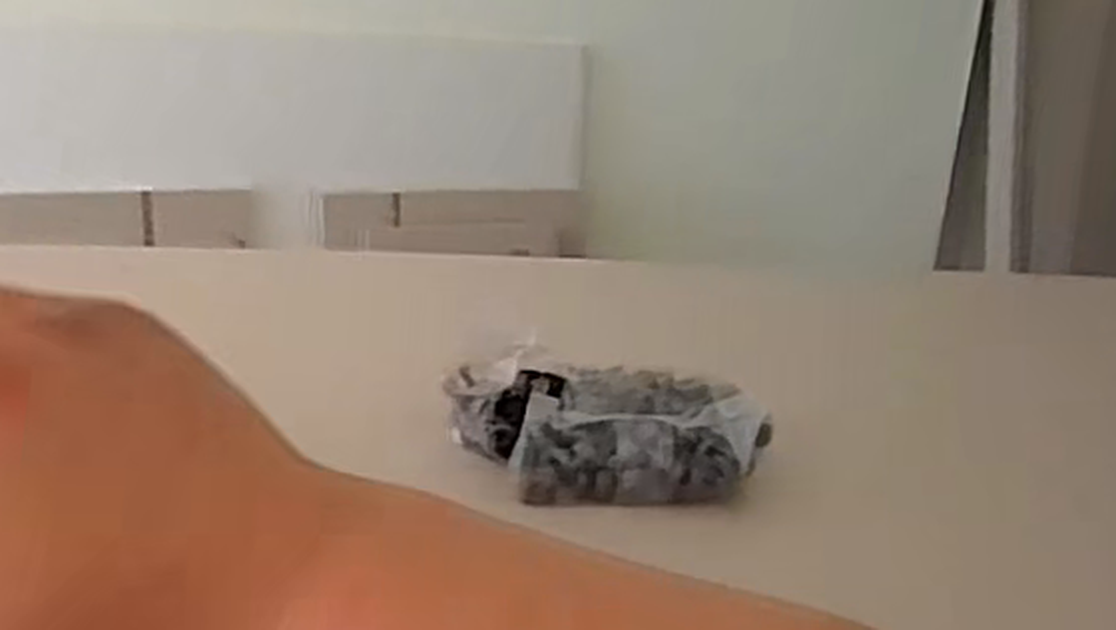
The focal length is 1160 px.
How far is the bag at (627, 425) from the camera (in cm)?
40.3
